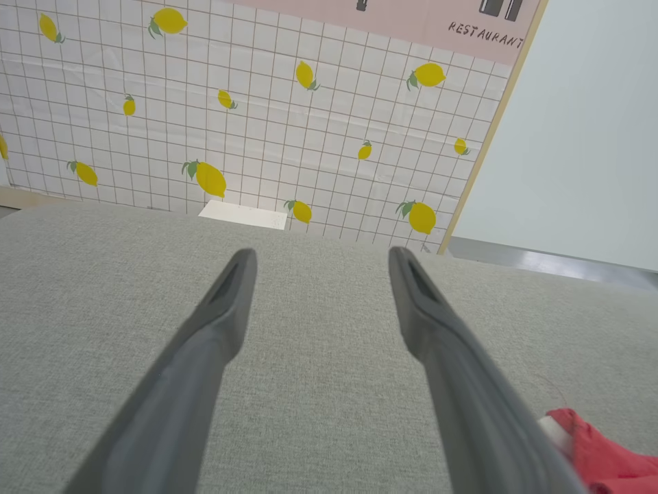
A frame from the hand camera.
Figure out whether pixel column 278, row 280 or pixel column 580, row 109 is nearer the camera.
Pixel column 278, row 280 is in front.

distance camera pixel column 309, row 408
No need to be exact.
Pixel column 309, row 408 sits about 21 centimeters away.

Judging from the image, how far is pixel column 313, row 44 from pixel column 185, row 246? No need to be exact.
Just about 60 centimeters.

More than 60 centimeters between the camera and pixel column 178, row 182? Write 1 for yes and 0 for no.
1

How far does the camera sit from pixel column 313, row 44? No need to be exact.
Looks like 72 centimeters.

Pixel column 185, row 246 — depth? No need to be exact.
It's 34 centimeters away.

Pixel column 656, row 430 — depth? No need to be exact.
About 25 centimeters.

